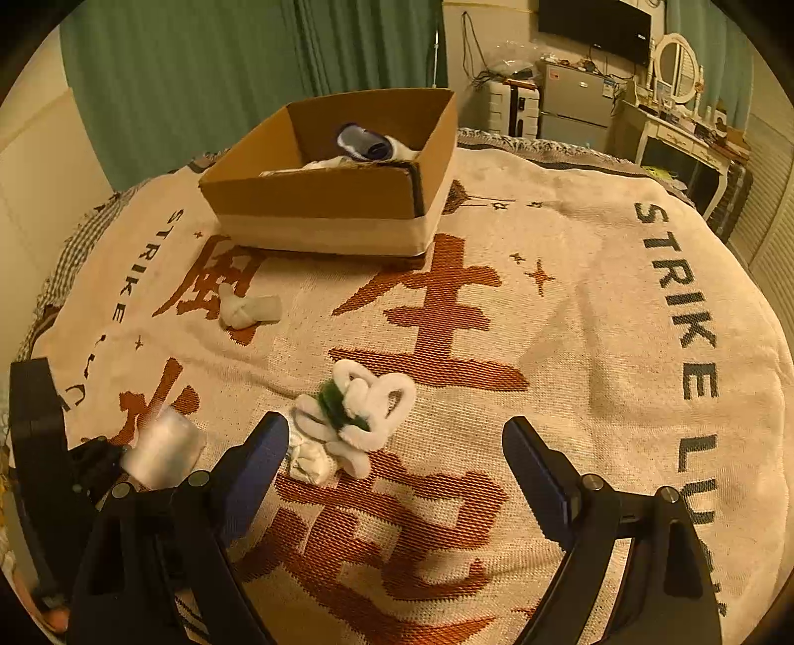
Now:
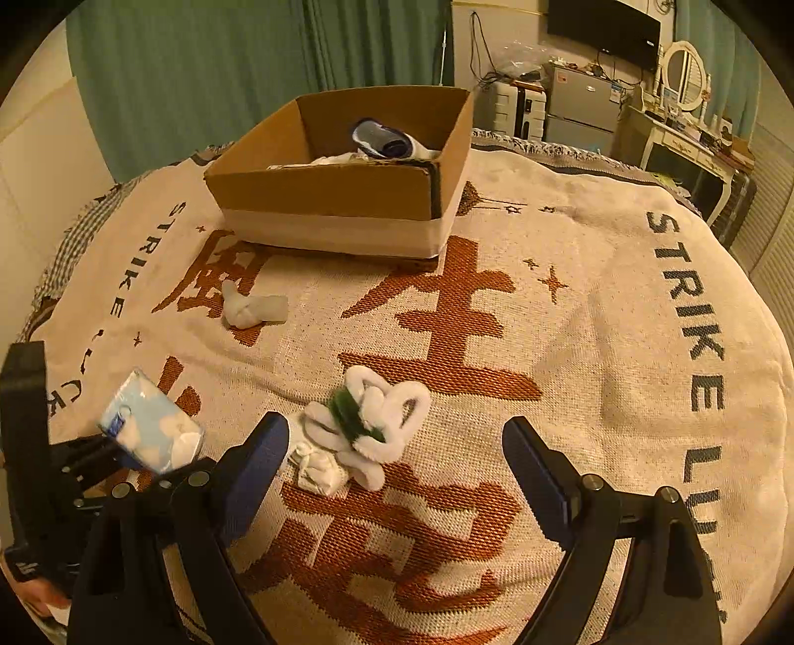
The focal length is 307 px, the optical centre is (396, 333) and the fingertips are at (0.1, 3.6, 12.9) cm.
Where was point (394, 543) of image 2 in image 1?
[381, 530]
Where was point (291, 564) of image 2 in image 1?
[283, 552]
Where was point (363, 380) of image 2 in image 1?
[350, 373]
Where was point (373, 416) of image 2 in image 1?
[357, 405]
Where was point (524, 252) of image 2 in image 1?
[511, 247]
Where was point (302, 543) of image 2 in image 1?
[294, 531]
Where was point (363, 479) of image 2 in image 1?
[350, 467]
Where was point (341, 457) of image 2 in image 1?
[330, 447]
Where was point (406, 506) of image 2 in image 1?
[393, 495]
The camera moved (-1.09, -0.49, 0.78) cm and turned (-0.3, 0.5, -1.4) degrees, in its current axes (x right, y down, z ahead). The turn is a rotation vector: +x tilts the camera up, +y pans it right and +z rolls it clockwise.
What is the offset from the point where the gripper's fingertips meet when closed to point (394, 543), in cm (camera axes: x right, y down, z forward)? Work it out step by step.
Same point in image 1: (381, 530)
Lens distortion: too large to triangulate
Estimated depth: about 14.0 cm
Right of the camera: about -0.1 cm
Down from the camera: about 11.5 cm
From the fingertips = (right, down, depth) - fingertips = (-0.1, 11.5, 14.0) - (0.1, 3.6, 12.9) = (-0.2, 7.9, 1.1) cm
Between the fingers? no
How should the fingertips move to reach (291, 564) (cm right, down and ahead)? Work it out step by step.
Same point in image 1: (283, 552)
Lens distortion: too large to triangulate
Estimated depth: about 12.9 cm
Right of the camera: about -5.9 cm
Down from the camera: about 13.1 cm
From the fingertips = (right, down, depth) - fingertips = (-5.9, 13.1, 12.9) - (0.1, 3.6, 12.9) = (-6.0, 9.5, 0.0) cm
Between the fingers? no
